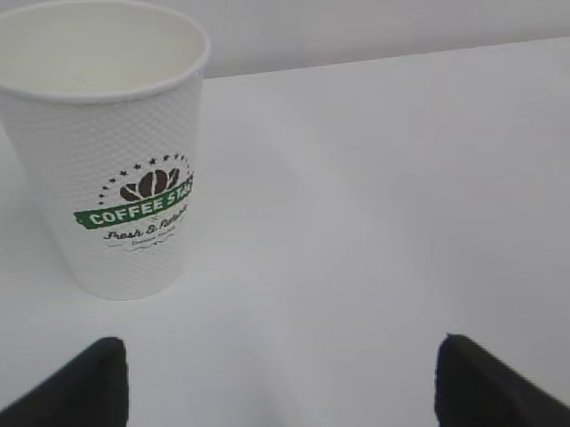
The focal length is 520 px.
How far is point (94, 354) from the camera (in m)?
0.103
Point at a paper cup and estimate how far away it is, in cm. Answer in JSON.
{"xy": [95, 82], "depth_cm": 24.3}
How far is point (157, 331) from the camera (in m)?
0.243
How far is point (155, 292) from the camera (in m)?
0.259
